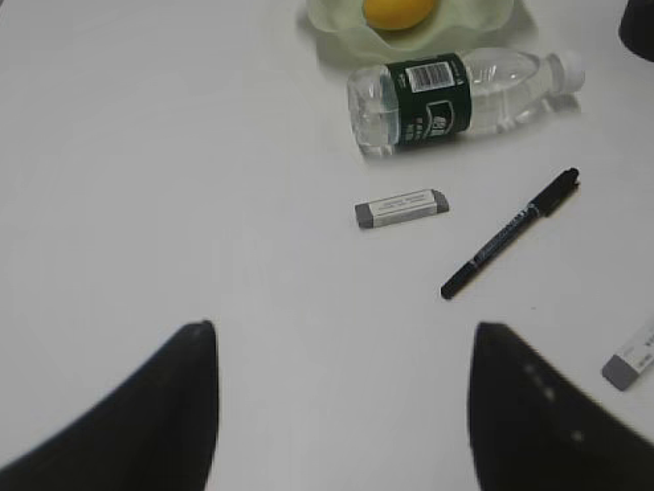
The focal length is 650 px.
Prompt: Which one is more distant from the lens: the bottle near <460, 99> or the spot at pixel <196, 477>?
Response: the bottle near <460, 99>

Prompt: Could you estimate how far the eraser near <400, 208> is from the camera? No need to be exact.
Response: 44 centimeters

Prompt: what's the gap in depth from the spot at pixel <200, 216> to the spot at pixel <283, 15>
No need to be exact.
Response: 14 centimeters

